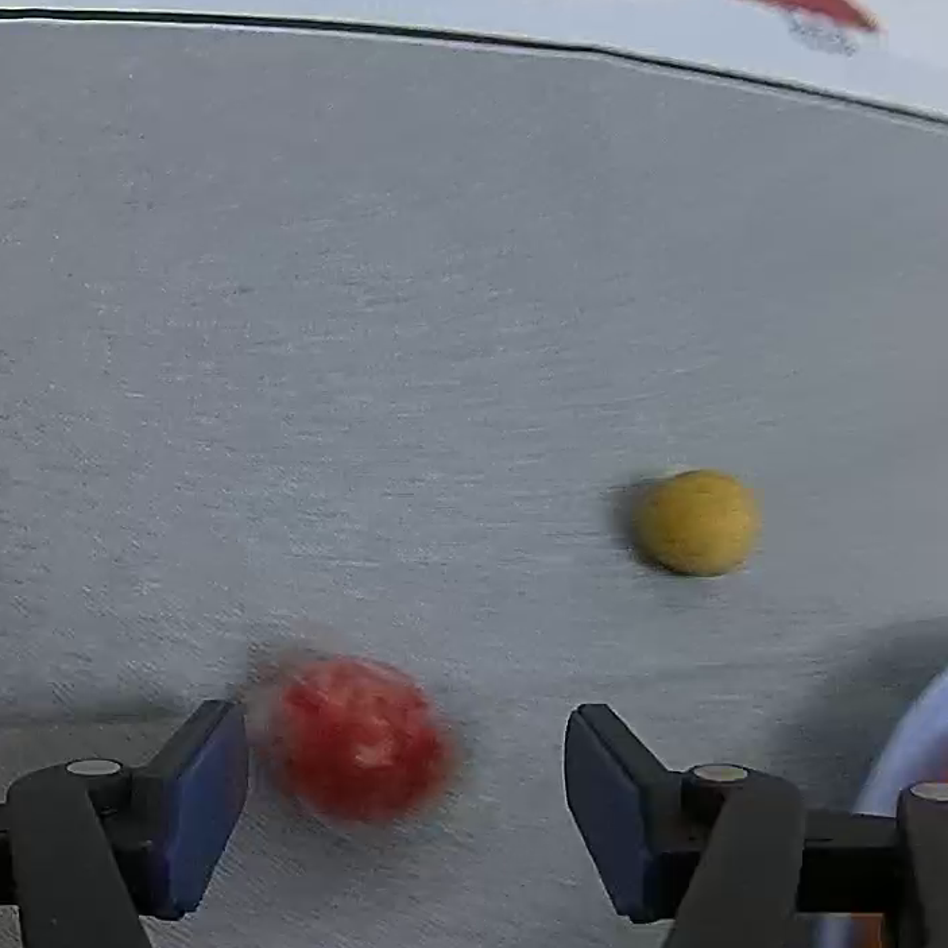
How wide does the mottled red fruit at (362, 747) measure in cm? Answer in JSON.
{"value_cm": 3.2}
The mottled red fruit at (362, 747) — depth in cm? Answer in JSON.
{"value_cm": 17.2}
